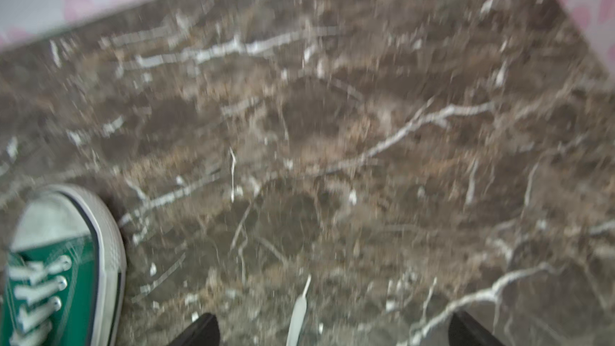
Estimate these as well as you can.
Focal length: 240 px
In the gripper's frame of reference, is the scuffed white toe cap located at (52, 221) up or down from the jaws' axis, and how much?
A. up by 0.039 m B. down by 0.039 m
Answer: B. down by 0.039 m
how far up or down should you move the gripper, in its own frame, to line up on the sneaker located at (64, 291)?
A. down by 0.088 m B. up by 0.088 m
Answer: A. down by 0.088 m
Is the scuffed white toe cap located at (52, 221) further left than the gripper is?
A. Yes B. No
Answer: A. Yes
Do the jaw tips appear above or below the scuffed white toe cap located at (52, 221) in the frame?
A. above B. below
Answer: B. below
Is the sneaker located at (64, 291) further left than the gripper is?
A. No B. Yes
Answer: B. Yes
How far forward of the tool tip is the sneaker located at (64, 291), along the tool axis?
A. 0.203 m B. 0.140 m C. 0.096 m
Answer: C. 0.096 m
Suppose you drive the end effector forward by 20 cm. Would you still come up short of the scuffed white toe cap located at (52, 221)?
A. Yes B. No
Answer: B. No
